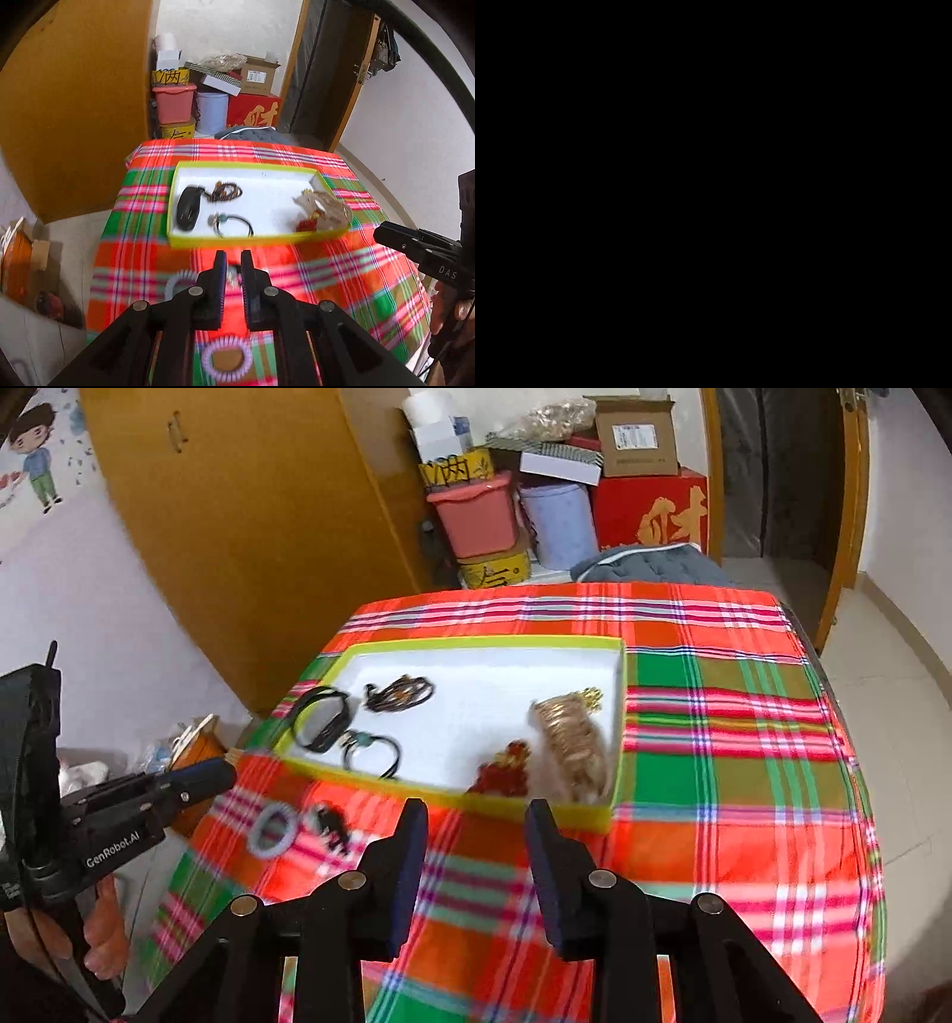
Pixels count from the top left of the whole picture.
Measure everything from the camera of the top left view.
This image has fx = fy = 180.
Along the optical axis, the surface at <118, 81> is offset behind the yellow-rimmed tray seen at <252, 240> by 183 mm.
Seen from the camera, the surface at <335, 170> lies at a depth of 438 mm.
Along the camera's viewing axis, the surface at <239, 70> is 850 mm out.
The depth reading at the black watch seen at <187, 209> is 207 mm.
